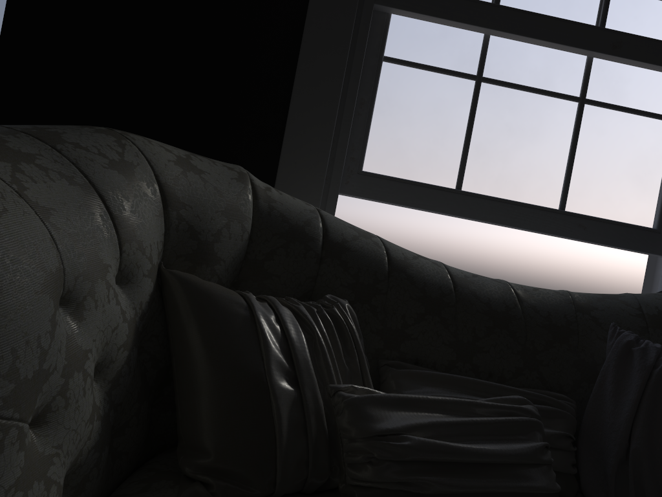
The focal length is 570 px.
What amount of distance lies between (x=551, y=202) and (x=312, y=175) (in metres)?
0.97

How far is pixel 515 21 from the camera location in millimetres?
2194

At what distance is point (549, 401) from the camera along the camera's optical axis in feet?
4.86

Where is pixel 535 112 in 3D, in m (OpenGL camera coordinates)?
(0.82, 0.59, -2.29)

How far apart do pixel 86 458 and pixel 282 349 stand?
0.42 m

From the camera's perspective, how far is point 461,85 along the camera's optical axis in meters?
2.26

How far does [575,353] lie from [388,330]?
1.80ft

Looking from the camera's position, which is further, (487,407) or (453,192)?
(453,192)

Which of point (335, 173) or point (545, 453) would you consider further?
point (335, 173)

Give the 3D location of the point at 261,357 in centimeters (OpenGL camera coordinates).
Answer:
(-14, -19, -115)

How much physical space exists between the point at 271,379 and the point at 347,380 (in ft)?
0.79

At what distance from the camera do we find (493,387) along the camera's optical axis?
148 centimetres

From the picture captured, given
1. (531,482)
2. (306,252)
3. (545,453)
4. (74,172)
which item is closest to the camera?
(74,172)

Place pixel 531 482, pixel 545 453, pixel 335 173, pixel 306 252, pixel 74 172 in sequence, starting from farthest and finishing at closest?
pixel 335 173, pixel 306 252, pixel 545 453, pixel 531 482, pixel 74 172

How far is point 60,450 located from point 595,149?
220cm

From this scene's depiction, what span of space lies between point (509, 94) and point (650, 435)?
55.7 inches

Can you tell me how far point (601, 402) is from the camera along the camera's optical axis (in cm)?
148

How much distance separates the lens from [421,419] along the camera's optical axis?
1.12 metres

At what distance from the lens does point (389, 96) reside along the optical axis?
2.25 metres

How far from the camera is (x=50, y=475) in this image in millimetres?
775

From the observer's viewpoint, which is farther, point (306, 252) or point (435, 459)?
point (306, 252)

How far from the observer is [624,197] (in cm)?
231

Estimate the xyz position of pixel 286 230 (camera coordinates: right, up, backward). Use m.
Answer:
(-0.12, 0.08, -1.53)
